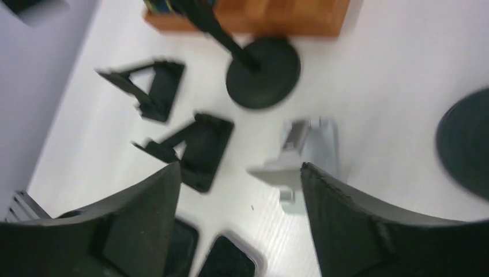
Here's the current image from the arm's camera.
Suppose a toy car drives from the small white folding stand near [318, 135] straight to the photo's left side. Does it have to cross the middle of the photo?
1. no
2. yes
2
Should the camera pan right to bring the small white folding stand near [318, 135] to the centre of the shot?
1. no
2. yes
2
